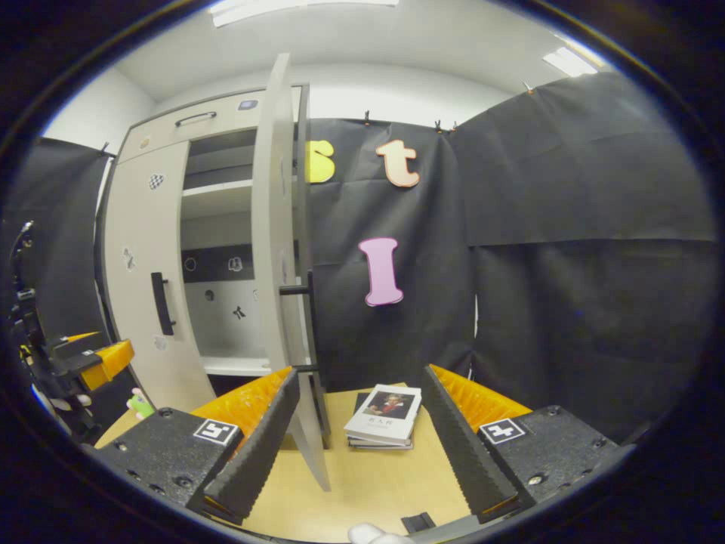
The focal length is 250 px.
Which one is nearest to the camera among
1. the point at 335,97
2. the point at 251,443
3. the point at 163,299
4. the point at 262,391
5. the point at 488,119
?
the point at 251,443

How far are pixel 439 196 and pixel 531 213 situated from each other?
479 mm

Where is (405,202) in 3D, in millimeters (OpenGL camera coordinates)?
(199, 359, -1061)

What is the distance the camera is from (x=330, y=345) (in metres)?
1.044

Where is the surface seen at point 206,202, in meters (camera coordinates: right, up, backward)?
(-0.379, 0.197, -0.483)

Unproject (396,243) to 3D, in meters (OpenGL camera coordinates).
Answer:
(0.152, 0.142, -1.058)

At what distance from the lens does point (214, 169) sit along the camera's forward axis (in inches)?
24.24

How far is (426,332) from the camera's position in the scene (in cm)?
111.2

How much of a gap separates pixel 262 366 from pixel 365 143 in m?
1.135

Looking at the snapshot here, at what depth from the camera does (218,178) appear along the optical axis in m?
0.636

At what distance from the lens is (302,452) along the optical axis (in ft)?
0.751

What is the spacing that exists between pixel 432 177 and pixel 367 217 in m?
0.410

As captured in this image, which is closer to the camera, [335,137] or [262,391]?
[262,391]

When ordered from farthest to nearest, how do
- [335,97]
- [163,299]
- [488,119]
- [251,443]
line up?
[335,97]
[488,119]
[163,299]
[251,443]

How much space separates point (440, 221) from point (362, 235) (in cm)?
38.2

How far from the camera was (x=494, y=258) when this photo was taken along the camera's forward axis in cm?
95.2

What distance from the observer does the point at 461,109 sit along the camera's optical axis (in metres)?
1.100

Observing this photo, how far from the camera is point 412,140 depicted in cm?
106.8

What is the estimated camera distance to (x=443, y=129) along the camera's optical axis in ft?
3.538

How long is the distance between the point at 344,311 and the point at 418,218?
22.78 inches

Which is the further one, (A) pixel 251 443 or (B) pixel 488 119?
(B) pixel 488 119

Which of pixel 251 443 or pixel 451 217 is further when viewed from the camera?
pixel 451 217

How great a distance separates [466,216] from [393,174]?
0.410 metres
